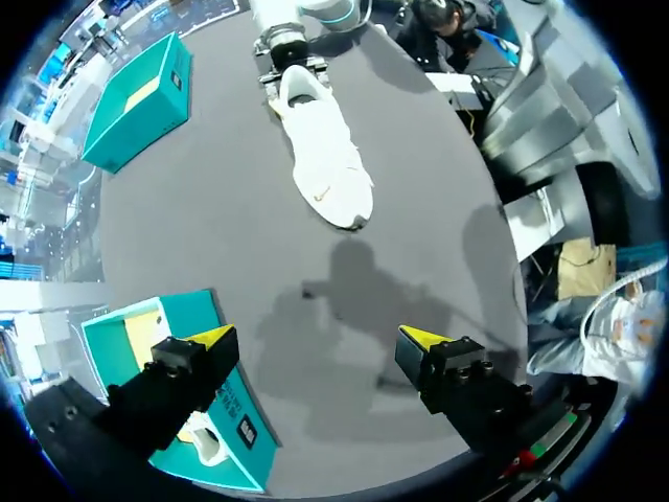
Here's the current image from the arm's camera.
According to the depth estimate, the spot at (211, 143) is 15 inches from the camera.
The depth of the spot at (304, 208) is 14 inches.
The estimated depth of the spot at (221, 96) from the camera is 16 inches.
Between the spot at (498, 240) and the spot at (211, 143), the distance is 25 inches.
